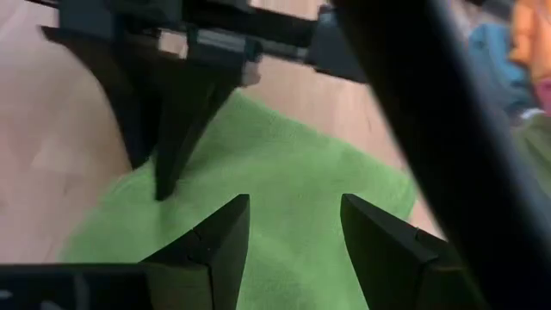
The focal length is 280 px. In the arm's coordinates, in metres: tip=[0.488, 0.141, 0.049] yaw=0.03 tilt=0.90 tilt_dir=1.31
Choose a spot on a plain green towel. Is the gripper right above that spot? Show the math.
Plain green towel: at (263, 158)
Going straight down, the gripper lands at: (258, 234)
Error right in the image: about 0.001 m
Error up in the image: about 0.048 m
Image right, in the arm's axes = (cos(yaw), sin(yaw)) = (cos(0.03), sin(0.03)) = (1.000, 0.030)
Image up, in the arm's axes = (-sin(yaw), cos(yaw)) = (-0.030, 1.000)
Move = error right * image right + error up * image up = 0.001 * (1.000, 0.030) + 0.048 * (-0.030, 1.000) = (0.000, 0.048) m
New position = tip + move = (0.488, 0.141) + (0.000, 0.048) = (0.488, 0.189) m
Distance to move = sqrt(0.000^2 + 0.048^2) = 0.048 m
Lined up (within 0.02 m)? 0.048 >= 0.02, so no
